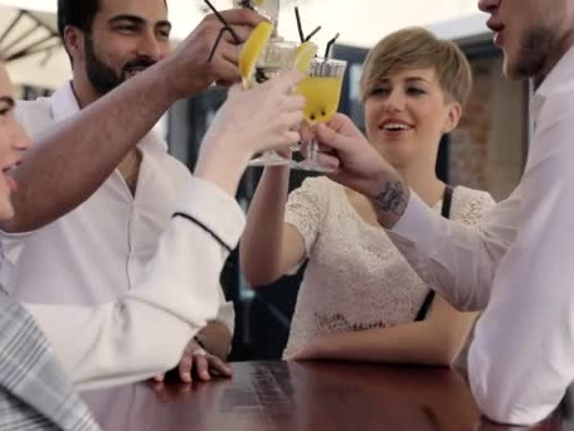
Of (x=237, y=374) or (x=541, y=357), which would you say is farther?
(x=237, y=374)

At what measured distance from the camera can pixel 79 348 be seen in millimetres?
977

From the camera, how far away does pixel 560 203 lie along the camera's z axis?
117 cm

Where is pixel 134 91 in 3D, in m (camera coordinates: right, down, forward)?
(-0.26, -0.21, 1.44)

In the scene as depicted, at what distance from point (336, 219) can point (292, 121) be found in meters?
0.96

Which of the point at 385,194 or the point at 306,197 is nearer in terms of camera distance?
the point at 385,194

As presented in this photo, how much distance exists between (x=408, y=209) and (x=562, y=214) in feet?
1.71

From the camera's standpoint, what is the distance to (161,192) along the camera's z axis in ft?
6.32

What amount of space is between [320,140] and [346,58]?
3103 millimetres

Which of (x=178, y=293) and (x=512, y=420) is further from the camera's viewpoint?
(x=512, y=420)

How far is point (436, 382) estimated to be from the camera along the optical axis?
5.10 ft

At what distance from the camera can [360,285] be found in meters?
1.94

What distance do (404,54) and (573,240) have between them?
1.04 meters

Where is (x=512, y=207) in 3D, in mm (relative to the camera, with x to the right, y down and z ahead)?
(442, -16, 1630)

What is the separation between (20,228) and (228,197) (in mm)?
734

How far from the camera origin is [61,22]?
209cm

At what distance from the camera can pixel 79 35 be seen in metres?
2.02

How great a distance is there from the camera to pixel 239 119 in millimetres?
1043

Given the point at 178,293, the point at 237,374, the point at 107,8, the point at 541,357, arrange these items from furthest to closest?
the point at 107,8
the point at 237,374
the point at 541,357
the point at 178,293

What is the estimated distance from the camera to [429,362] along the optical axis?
171 centimetres

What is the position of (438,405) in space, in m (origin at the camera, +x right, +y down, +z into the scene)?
(0.25, 0.31, 1.37)

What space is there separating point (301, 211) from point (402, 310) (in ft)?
1.14

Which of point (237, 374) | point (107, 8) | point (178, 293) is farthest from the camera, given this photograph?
point (107, 8)
